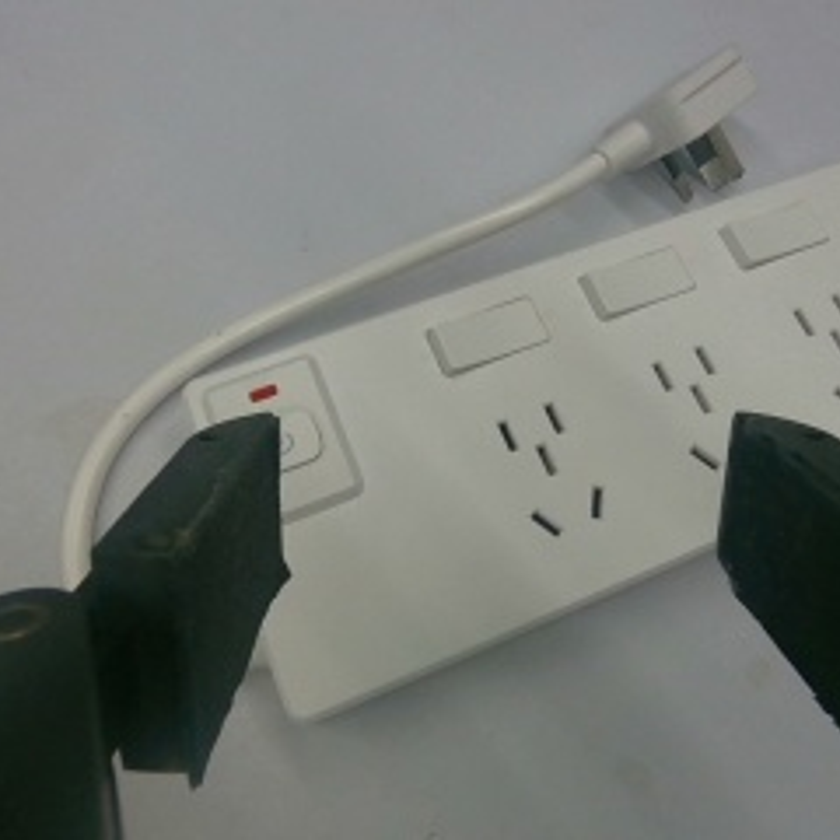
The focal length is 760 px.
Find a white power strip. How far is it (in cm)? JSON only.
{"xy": [509, 414], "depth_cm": 18.9}
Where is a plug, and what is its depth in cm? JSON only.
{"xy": [666, 134], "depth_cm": 21.8}
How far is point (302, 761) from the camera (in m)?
0.18
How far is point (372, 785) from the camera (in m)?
0.18
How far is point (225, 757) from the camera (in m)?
0.18
